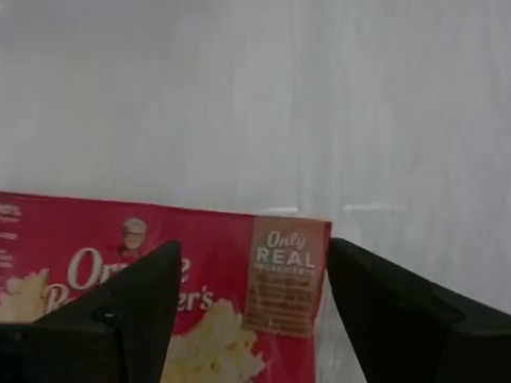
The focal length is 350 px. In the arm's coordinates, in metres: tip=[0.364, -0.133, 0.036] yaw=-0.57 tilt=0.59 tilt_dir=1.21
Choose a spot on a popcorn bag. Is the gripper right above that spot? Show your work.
Popcorn bag: at (49, 244)
Spot straight below the gripper: (255, 253)
Error right in the image ≈ -0.086 m
Error up in the image ≈ 0.004 m
Image right, in the arm's axes = (cos(yaw), sin(yaw)) = (cos(-0.57), sin(-0.57)) = (0.842, -0.540)
Image up, in the arm's axes = (-sin(yaw), cos(yaw)) = (0.540, 0.842)
Move = error right × image right + error up × image up = -0.086 × (0.842, -0.540) + 0.004 × (0.540, 0.842) = (-0.070, 0.050) m
New position = tip + move = (0.364, -0.133) + (-0.070, 0.050) = (0.294, -0.083) m
Distance to move = √((-0.070)² + 0.050²) = 0.086 m
Lined up (within 0.02 m)? 0.086 ≥ 0.02, so no
